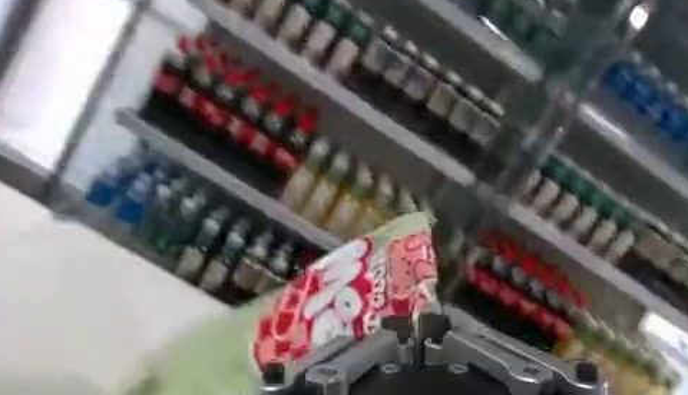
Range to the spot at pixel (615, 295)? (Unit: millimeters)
The camera is 1707mm from the spot at pixel (615, 295).
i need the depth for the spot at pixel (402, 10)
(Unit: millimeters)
Looks like 1448mm.
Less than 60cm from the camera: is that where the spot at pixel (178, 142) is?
no
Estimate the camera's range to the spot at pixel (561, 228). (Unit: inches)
I'd estimate 53.9in.
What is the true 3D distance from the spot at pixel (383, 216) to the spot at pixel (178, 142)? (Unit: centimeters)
About 57.2cm.
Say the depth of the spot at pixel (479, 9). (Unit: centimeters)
Maybe 127.7cm.
